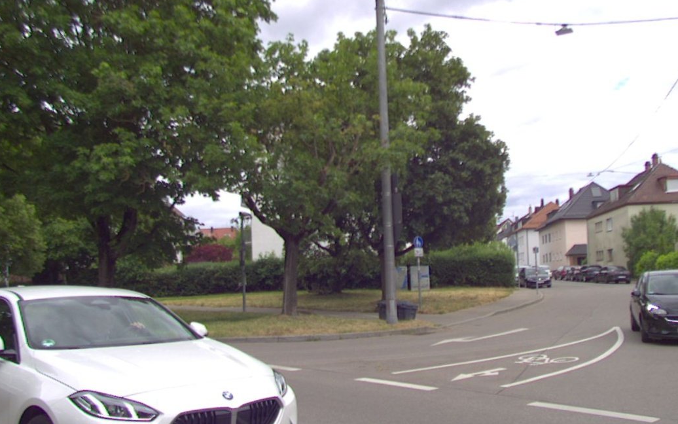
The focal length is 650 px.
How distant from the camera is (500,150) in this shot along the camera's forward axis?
26.4 m

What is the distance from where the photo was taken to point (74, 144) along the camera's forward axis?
65.1ft

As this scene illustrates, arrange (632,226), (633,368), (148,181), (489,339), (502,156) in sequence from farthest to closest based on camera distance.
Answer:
(632,226)
(502,156)
(148,181)
(489,339)
(633,368)

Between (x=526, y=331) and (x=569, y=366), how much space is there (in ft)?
22.8

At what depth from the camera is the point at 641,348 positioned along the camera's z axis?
13035 mm

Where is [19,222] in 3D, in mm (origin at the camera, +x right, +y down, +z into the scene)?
(-17974, 621, 36800)

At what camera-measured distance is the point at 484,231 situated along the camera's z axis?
28530mm

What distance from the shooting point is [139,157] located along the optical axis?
61.2 feet

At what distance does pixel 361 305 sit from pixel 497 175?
8292 mm

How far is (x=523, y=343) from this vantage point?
14.6 m

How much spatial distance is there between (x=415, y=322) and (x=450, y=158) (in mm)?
8173

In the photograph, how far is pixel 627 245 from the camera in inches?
2172

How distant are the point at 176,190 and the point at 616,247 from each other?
165ft

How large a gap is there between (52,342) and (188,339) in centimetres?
159

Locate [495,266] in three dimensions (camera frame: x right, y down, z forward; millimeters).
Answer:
(9521, 3246, 39610)

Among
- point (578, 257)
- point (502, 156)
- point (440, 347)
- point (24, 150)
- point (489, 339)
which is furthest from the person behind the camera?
point (578, 257)

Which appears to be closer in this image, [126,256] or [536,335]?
[536,335]

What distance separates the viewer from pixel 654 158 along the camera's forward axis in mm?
61155

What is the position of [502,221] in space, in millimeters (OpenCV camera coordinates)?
(7563, 437, 30108)

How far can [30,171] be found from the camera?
70.6 ft

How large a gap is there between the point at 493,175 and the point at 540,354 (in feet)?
49.6

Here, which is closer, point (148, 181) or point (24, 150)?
point (148, 181)
